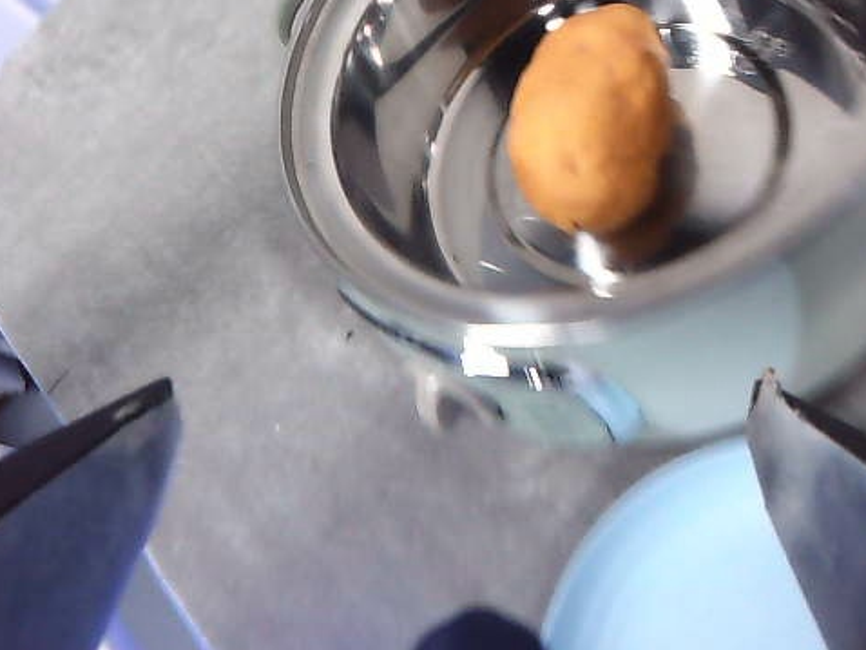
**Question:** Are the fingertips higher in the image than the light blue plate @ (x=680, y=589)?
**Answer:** Yes.

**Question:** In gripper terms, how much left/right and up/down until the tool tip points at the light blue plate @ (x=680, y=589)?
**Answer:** Right 3.2 inches, down 6.4 inches.

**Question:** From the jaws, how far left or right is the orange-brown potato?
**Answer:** Right 1.8 inches.

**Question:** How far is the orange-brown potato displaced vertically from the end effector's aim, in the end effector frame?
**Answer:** Up 0.2 inches.

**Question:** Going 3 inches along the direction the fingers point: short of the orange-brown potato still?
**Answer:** Yes.

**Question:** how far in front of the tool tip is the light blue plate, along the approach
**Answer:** 5.0 inches.

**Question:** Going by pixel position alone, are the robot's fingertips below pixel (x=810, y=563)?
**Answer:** No.

